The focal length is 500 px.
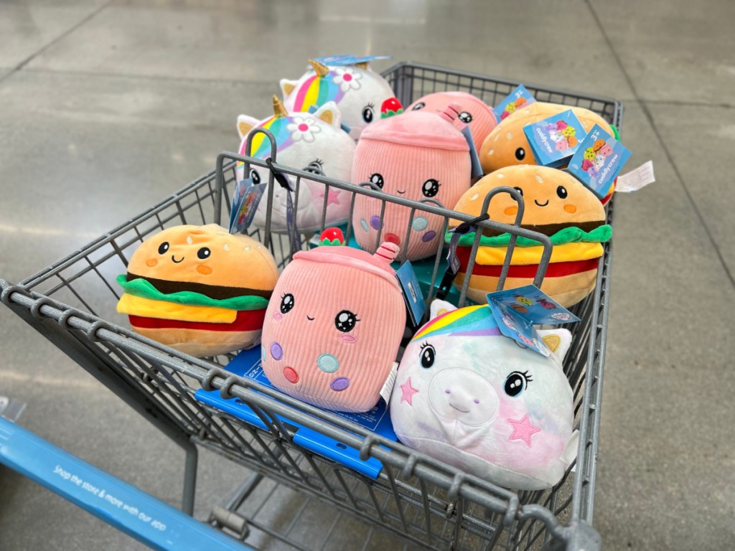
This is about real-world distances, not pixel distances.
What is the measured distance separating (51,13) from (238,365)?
166 inches

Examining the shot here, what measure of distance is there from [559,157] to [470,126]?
0.25 meters

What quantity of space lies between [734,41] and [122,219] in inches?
157

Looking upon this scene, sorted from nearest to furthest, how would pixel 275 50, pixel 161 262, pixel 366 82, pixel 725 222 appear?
pixel 161 262 → pixel 366 82 → pixel 725 222 → pixel 275 50

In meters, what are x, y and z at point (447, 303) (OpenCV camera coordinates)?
(0.12, 0.04, 0.73)

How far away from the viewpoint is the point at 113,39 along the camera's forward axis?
11.0 ft

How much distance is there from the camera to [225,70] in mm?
3027

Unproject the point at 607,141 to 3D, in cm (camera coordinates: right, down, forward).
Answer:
(43, -24, 90)

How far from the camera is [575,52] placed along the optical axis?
3.26 m

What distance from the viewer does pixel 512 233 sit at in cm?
65

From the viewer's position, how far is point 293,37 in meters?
3.45

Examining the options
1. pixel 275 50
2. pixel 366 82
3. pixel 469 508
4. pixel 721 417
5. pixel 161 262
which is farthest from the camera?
pixel 275 50

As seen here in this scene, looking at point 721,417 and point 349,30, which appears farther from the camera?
point 349,30

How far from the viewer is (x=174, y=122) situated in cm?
256

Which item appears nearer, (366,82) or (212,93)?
(366,82)

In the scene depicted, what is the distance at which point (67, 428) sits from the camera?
4.48 ft

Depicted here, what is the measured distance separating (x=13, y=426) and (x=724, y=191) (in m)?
2.59

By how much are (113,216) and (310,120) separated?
139cm

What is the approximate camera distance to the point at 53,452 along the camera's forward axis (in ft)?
1.99

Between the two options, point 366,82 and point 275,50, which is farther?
point 275,50

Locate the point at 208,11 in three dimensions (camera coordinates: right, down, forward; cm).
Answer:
(-123, -205, 390)

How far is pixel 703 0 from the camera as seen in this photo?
414 centimetres

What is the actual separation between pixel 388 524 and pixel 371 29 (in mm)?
3475
